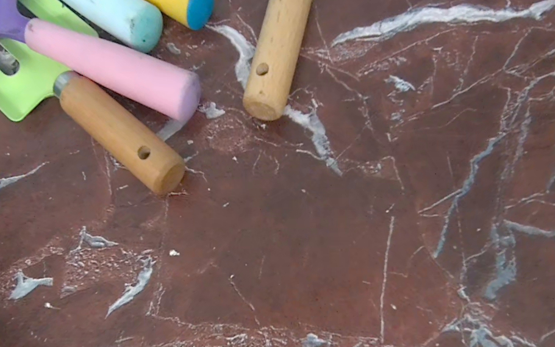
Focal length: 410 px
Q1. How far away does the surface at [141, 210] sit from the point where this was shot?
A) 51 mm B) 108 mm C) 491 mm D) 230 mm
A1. D) 230 mm

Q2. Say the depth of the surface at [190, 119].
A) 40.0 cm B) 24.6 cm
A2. B) 24.6 cm

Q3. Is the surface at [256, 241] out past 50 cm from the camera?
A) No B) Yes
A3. A) No

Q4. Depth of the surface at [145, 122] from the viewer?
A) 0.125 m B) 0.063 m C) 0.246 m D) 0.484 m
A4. C) 0.246 m

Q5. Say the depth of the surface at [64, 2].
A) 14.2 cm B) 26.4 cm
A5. B) 26.4 cm

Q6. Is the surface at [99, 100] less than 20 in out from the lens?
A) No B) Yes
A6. B) Yes

